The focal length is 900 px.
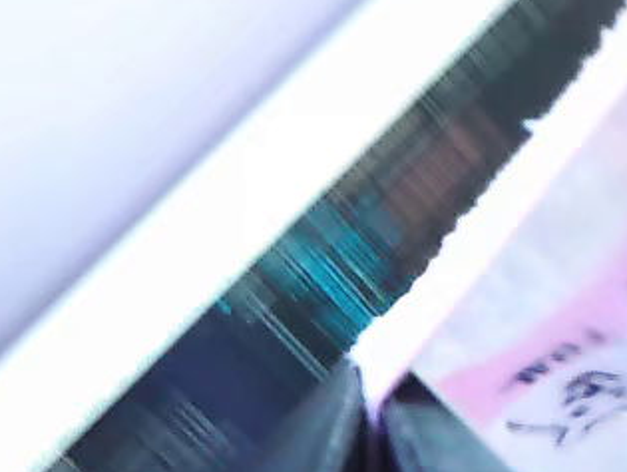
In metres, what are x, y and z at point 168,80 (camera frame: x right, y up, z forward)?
(-0.049, 0.053, 0.305)

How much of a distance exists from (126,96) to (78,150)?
0.024 meters

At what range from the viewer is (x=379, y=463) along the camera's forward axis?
0.392 ft

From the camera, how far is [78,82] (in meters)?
0.297

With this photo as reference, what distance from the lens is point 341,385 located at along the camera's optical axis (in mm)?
121

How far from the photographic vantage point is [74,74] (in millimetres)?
297

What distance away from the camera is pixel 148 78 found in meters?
0.302

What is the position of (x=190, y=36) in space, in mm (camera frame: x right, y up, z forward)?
(-42, 68, 305)

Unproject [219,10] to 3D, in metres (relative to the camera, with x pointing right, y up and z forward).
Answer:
(-0.032, 0.078, 0.308)

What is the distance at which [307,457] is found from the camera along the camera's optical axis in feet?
0.330

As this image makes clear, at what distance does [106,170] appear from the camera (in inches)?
11.93

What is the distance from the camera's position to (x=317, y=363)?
331 mm

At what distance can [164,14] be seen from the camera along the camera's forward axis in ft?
0.987
